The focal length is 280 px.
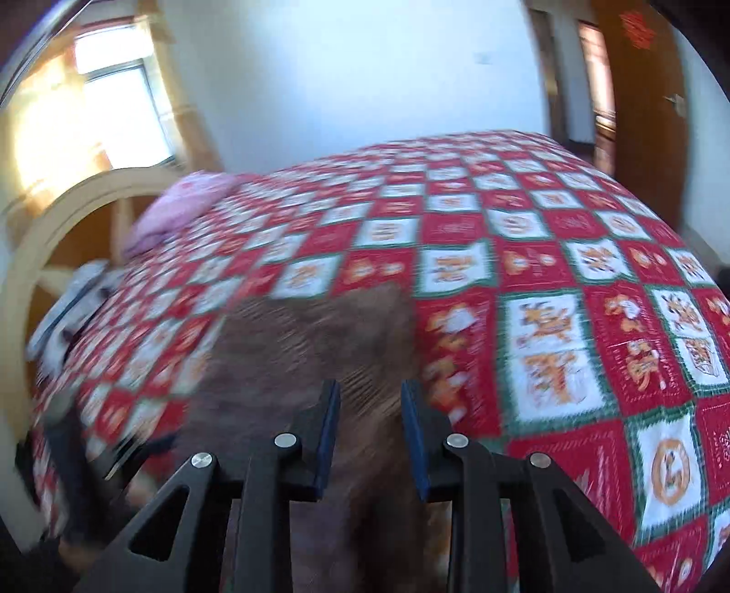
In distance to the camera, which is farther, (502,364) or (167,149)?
(167,149)

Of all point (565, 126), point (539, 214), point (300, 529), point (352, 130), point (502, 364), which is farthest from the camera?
point (565, 126)

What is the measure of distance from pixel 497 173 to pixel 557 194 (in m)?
0.158

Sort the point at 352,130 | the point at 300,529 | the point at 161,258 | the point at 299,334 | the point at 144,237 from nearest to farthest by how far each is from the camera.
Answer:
the point at 300,529 < the point at 299,334 < the point at 161,258 < the point at 144,237 < the point at 352,130

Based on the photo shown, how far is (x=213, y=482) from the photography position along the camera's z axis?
57 mm

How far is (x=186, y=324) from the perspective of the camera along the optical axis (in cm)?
39.1

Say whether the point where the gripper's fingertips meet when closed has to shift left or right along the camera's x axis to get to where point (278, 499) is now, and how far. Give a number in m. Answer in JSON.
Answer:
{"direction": "left", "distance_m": 0.023}

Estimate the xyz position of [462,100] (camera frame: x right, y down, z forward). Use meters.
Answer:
(0.664, -1.501, 1.461)

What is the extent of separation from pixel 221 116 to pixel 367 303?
8.117ft

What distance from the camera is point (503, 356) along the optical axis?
0.207 metres

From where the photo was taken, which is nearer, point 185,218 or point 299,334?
point 299,334

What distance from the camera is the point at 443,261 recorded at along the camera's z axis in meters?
0.316

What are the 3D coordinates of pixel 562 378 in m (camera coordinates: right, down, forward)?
(0.149, 0.049, 0.173)

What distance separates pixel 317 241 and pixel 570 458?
42.9cm

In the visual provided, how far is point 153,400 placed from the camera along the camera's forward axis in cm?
28.0

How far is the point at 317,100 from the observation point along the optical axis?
5.205ft

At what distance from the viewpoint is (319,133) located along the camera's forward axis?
69.49 inches

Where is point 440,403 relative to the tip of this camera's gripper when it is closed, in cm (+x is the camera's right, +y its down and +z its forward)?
(5.2, 2.9, 6.6)

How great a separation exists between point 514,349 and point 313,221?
430 millimetres

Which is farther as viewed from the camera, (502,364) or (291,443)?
(502,364)

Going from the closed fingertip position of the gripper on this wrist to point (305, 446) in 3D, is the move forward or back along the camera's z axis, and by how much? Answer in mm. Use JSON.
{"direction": "back", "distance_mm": 51}

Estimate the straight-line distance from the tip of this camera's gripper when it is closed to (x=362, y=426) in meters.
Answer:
0.045

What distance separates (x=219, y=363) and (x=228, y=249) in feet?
1.450

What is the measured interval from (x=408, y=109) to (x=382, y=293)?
196.8 cm

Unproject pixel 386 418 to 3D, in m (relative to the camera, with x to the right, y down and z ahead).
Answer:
(0.011, 0.063, 0.161)

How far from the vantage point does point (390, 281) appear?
315mm

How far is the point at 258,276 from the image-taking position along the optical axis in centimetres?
41.3
